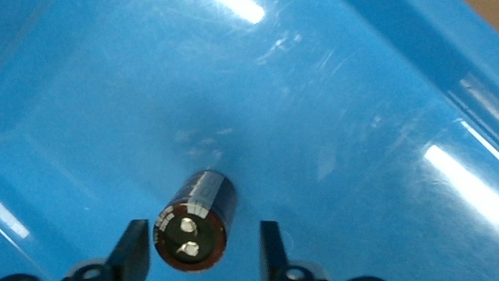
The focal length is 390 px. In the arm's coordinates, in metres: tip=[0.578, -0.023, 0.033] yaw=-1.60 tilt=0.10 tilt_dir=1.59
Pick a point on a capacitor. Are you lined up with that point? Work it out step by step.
Capacitor: pixel (193, 221)
Going straight down, the gripper lands at: (203, 255)
Offset right in the picture: about -0.002 m
Offset up in the picture: about 0.019 m
Picture right, in the arm's axes = (cos(yaw), sin(yaw)) = (cos(-1.60), sin(-1.60)) = (-0.029, -1.000)
Picture up, in the arm's axes = (-sin(yaw), cos(yaw)) = (1.000, -0.029)
Move = offset right * picture right + offset up * picture up = -0.002 * (-0.029, -1.000) + 0.019 * (1.000, -0.029) = (0.019, 0.001) m
New position = tip + move = (0.578, -0.023) + (0.019, 0.001) = (0.597, -0.022) m
Length of the move = sqrt(0.019^2 + 0.001^2) = 0.019 m
Lined up (within 0.02 m)? 0.019 < 0.02, so yes
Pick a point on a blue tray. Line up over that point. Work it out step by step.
Blue tray: pixel (383, 16)
Going straight down, the gripper lands at: (203, 255)
Offset right in the picture: about 0.079 m
Offset up in the picture: about 0.100 m
Picture right, in the arm's axes = (cos(yaw), sin(yaw)) = (cos(-1.60), sin(-1.60)) = (-0.029, -1.000)
Picture up, in the arm's axes = (-sin(yaw), cos(yaw)) = (1.000, -0.029)
Move = offset right * picture right + offset up * picture up = 0.079 * (-0.029, -1.000) + 0.100 * (1.000, -0.029) = (0.098, -0.082) m
New position = tip + move = (0.578, -0.023) + (0.098, -0.082) = (0.676, -0.105) m
Length of the move = sqrt(0.098^2 + (-0.082)^2) = 0.128 m
Lined up before moving (within 0.02 m)? 0.128 >= 0.02, so no
